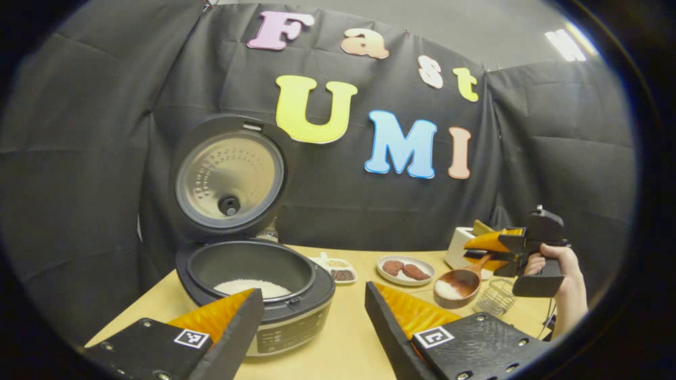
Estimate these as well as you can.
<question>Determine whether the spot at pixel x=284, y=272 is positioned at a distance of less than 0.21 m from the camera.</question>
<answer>no</answer>
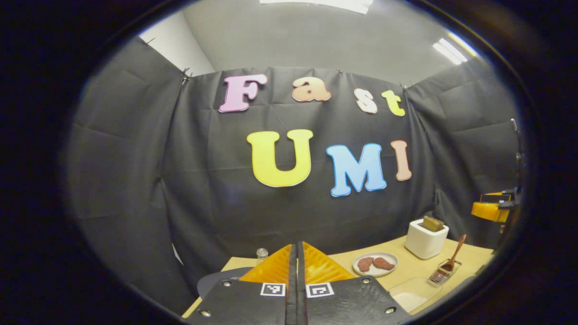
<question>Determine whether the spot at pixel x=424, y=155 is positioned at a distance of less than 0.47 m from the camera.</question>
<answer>no</answer>
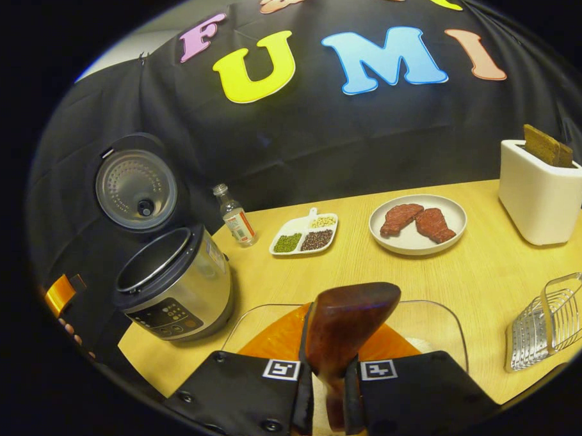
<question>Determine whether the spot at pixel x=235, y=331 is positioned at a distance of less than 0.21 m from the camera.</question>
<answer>no</answer>
